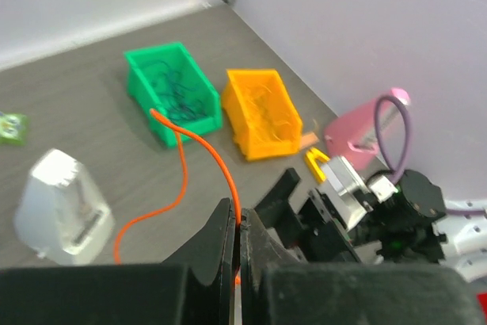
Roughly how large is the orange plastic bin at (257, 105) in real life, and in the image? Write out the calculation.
Actual size ≈ 18.6 cm
Edge pixels: (247, 70), (276, 155)
Apparent size = √((276 − 247)² + (155 − 70)²) = 90 px
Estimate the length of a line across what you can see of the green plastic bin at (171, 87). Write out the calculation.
Actual size ≈ 13.1 cm
Edge pixels: (142, 109), (201, 72)
Apparent size = √((201 − 142)² + (109 − 72)²) = 70 px
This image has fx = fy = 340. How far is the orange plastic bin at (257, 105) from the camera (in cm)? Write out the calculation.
Distance = focal length × actual size ÷ apparent size = 340 × 18.6 ÷ 90 = 70.3 cm
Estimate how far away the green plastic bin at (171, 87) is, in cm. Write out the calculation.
Distance = focal length × actual size ÷ apparent size = 340 × 13.1 ÷ 70 = 63.6 cm
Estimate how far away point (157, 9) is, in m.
0.791
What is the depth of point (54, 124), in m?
0.577
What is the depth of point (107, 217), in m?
0.483
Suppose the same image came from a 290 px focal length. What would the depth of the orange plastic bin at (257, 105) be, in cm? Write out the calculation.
Distance = focal length × actual size ÷ apparent size = 290 × 18.6 ÷ 90 = 59.9 cm
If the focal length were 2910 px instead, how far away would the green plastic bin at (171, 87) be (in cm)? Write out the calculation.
Distance = focal length × actual size ÷ apparent size = 2910 × 13.1 ÷ 70 = 544.6 cm
